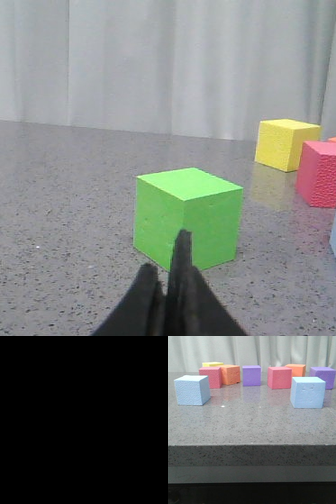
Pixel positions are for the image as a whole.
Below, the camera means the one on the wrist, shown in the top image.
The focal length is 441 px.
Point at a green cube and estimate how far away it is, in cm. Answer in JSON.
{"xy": [188, 217], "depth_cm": 30.8}
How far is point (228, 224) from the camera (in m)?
0.34
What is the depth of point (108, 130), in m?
0.78
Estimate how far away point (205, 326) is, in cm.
8.6
